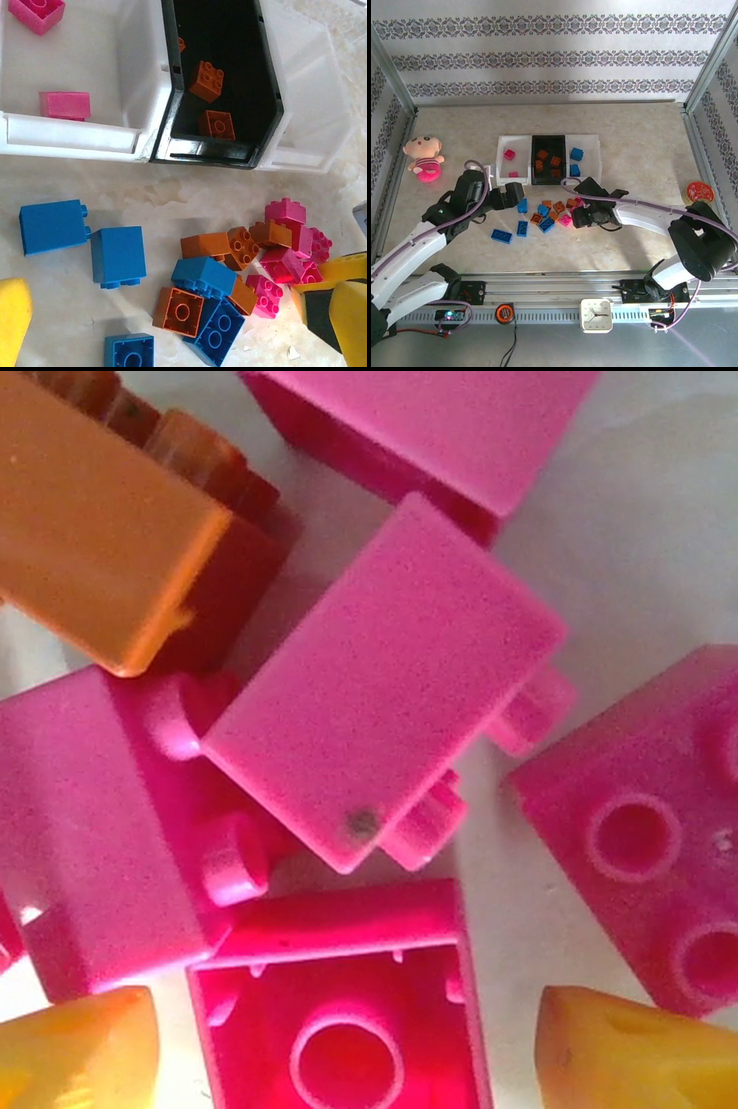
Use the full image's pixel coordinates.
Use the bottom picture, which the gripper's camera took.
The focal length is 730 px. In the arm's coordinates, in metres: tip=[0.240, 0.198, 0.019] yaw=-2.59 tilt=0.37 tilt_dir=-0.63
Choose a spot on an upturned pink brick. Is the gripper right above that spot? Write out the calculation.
Upturned pink brick: pixel (344, 1010)
Going straight down, the gripper lands at: (348, 1023)
Gap right in the picture ≈ 0.002 m
Gap up in the picture ≈ 0.007 m
Picture right, in the arm's axes = (cos(yaw), sin(yaw)) = (cos(-2.59), sin(-2.59)) = (-0.852, -0.524)
Picture up, in the arm's axes = (-sin(yaw), cos(yaw)) = (0.524, -0.852)
Move = gap right × picture right + gap up × picture up = 0.002 × (-0.852, -0.524) + 0.007 × (0.524, -0.852) = (0.002, -0.007) m
Target = tip + move = (0.240, 0.198) + (0.002, -0.007) = (0.242, 0.191) m
Length of the move = √(0.002² + (-0.007)²) = 0.007 m
Lined up (within 0.02 m)? 0.007 < 0.02, so yes
